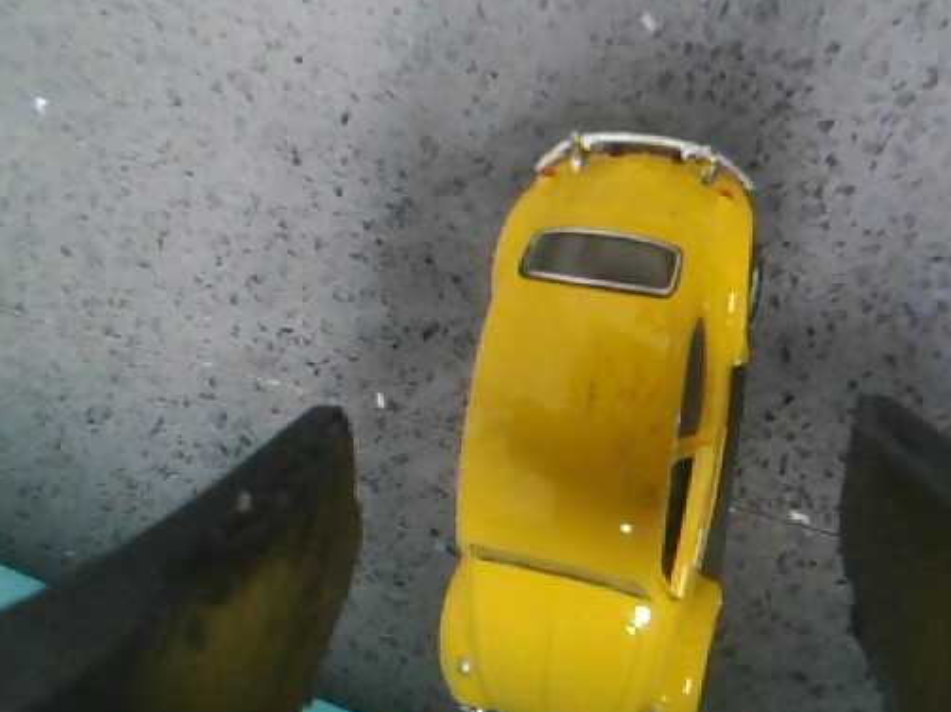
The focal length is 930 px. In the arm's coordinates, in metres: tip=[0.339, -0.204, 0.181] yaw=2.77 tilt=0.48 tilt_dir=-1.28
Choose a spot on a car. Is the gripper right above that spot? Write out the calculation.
Car: pixel (604, 399)
Going straight down, the gripper lands at: (622, 483)
Error right in the picture ≈ -0.003 m
Error up in the picture ≈ 0.012 m
Picture right, in the arm's axes = (cos(yaw), sin(yaw)) = (cos(2.77), sin(2.77)) = (-0.932, 0.363)
Picture up, in the arm's axes = (-sin(yaw), cos(yaw)) = (-0.363, -0.932)
Move = error right × picture right + error up × picture up = -0.003 × (-0.932, 0.363) + 0.012 × (-0.363, -0.932) = (-0.002, -0.012) m
Goal = tip + move = (0.339, -0.204) + (-0.002, -0.012) = (0.337, -0.216) m
Distance to move = √((-0.002)² + (-0.012)²) = 0.012 m
Lined up (within 0.02 m)? 0.012 < 0.02, so yes
